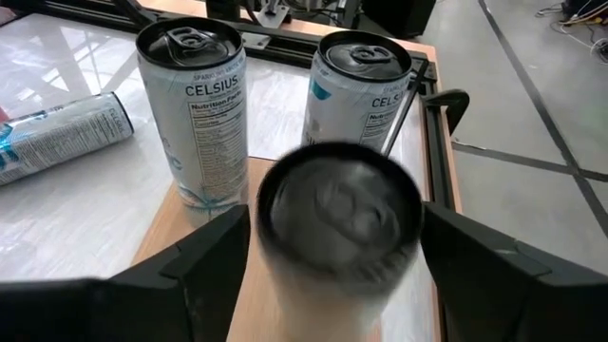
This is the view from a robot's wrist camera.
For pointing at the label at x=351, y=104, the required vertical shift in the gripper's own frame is up.
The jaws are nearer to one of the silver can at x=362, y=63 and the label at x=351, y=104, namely the label.
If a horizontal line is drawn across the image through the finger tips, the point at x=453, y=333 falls below it.
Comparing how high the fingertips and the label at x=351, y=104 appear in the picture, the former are lower.
